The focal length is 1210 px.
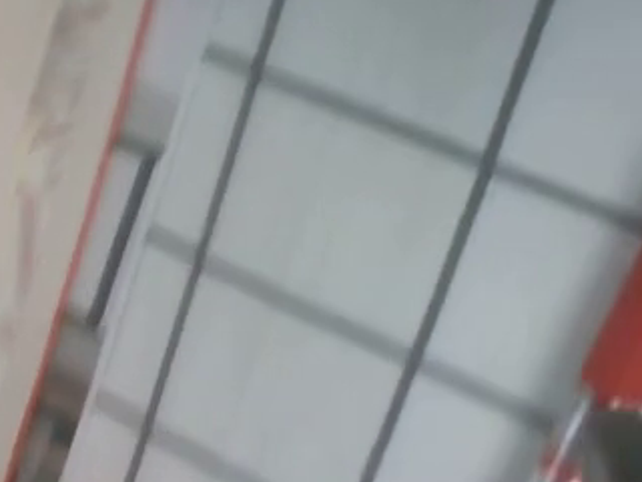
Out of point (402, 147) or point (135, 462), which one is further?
point (135, 462)

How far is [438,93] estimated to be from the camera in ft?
0.70

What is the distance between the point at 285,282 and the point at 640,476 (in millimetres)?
140

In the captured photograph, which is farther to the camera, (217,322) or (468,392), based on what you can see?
(217,322)

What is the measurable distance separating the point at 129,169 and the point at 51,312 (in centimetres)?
3.3

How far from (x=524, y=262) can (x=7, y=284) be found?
9.7 centimetres

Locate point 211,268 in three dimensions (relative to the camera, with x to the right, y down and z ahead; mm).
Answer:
(-22, 5, 241)

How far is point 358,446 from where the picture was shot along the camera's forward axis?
0.23 metres

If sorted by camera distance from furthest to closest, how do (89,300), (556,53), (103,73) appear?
(89,300) > (103,73) > (556,53)

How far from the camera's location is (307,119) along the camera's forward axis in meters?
0.23

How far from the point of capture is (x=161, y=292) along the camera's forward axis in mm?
247

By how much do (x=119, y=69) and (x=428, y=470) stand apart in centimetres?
9.5

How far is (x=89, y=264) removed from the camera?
249mm

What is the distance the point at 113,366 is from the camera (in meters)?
0.26

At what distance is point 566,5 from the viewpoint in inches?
7.96

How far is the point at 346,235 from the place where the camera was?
0.23 m

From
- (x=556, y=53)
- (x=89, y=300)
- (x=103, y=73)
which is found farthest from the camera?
(x=89, y=300)

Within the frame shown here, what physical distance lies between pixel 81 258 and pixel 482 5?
97mm

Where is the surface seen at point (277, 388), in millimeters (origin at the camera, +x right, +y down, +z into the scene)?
(-9, 29, 238)

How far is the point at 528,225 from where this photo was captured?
0.21 m

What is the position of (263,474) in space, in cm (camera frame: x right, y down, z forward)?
(-1.1, 4.7, 24.2)

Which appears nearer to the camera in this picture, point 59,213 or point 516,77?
point 516,77
